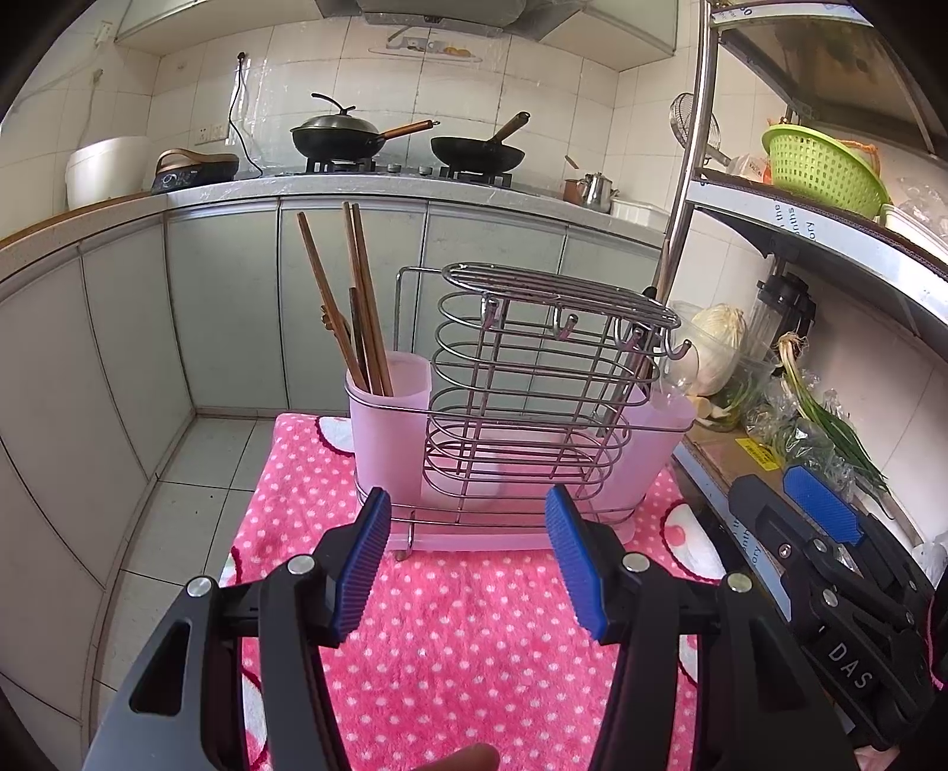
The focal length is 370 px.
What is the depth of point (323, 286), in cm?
20.4
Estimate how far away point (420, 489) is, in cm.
29.4
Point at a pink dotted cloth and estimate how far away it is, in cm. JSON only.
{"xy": [468, 646], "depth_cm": 24.2}
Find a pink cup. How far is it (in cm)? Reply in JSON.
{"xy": [386, 437], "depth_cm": 24.5}
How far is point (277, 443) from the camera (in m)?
0.377
